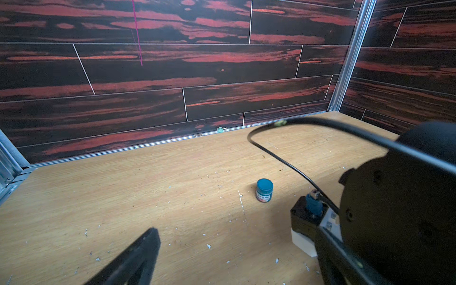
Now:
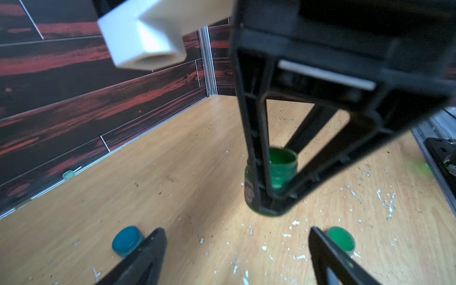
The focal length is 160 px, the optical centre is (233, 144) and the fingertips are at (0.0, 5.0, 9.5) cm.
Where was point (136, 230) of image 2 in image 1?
[271, 184]
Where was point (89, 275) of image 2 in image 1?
[236, 192]
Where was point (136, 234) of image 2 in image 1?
[271, 186]
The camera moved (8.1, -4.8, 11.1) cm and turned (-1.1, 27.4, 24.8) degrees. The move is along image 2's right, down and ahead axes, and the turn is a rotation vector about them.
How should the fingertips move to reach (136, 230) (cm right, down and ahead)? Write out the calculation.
Match in image 1: (271, 184)
Lens distortion: small
Without the rotation = (271, 184) rotated by (1.1, -27.4, -24.8) degrees = (208, 177)
Disparity in x = 208 - 136 = 72 px
Pixels from centre = 208 - 233 = -25 px
Depth = (focal length · move right - pixels from centre · move ahead) / disparity = (160 · 8.1 - (-25) · 11.1) / 72 = (1296 - (-277.5)) / 72 = 1573.5 / 72 = 21.9 cm
Right of the camera ≈ -13.4 cm
Down from the camera ≈ 11.2 cm
From the fingertips = (right, down, depth) - fingertips = (-13.4, 11.2, 21.9) - (0.0, 5.0, 9.5) = (-13.4, 6.2, 12.4) cm
Would closing now pinch that exact spot? no
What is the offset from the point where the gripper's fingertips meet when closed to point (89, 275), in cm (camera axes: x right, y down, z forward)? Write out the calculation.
Match in image 1: (236, 192)
Lens distortion: small
Without the rotation = (236, 192) rotated by (1.1, -27.4, -24.8) degrees = (179, 204)
Disparity in x = 179 - 89 = 90 px
Pixels from centre = 179 - 233 = -54 px
Depth = (focal length · move right - pixels from centre · move ahead) / disparity = (160 · 8.1 - (-54) · 11.1) / 90 = (1296 - (-599.4)) / 90 = 1895.4 / 90 = 21.1 cm
Right of the camera ≈ -19.2 cm
Down from the camera ≈ 16.3 cm
From the fingertips = (right, down, depth) - fingertips = (-19.2, 16.3, 21.1) - (0.0, 5.0, 9.5) = (-19.2, 11.3, 11.6) cm
Would closing now pinch that exact spot? no
